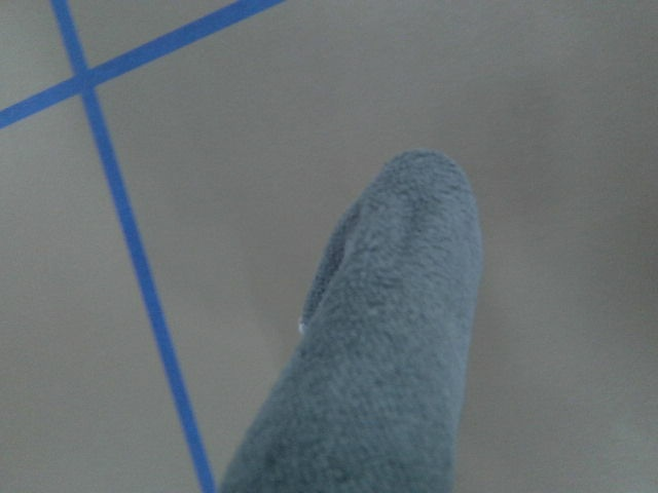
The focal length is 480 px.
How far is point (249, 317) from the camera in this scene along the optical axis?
0.267 meters

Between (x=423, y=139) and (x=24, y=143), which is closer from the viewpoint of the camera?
(x=423, y=139)

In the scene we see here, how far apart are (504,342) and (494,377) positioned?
0.063ft

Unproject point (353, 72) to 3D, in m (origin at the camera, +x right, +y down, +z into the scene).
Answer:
(0.012, -0.088, 0.241)

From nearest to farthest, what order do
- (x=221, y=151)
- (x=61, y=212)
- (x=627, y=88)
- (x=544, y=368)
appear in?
(x=627, y=88) < (x=544, y=368) < (x=221, y=151) < (x=61, y=212)

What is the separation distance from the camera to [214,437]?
0.916 ft

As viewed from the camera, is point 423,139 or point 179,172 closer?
point 423,139

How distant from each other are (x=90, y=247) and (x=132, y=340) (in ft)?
0.200

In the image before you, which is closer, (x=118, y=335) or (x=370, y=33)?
(x=370, y=33)

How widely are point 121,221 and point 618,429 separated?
0.287 m

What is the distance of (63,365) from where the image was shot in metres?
0.296

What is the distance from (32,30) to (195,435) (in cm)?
25.7

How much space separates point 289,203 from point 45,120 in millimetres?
157

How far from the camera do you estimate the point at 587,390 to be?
235mm

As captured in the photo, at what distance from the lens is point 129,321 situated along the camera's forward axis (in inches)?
11.15

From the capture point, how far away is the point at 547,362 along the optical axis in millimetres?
238

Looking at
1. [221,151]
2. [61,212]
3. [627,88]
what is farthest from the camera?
[61,212]

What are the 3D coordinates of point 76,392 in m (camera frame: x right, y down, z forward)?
(-0.158, 0.092, 0.296)

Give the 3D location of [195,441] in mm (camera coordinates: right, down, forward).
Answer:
(-80, 116, 282)

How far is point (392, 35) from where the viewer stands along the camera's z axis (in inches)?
9.28

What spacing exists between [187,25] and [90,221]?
0.126m

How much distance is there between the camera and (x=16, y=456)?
0.311 m

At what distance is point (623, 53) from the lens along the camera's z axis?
216 millimetres
